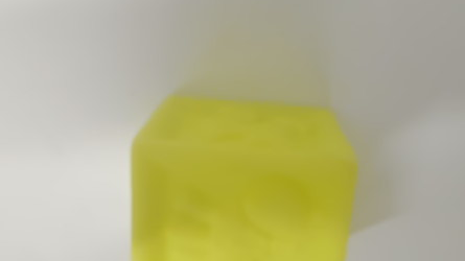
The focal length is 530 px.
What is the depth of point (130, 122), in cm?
17.9
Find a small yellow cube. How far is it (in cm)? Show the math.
Position in the image: (245, 185)
Endpoints: (133, 216), (348, 229)
Size in pixels = √((348 - 133)² + (229 - 216)²) = 215 px
Physical size ≈ 5.6 cm
Distance = focal length × physical size / size in pixels = 530 × 5.6 / 215 = 13.8 cm
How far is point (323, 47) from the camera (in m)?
0.172
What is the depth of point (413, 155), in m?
0.182
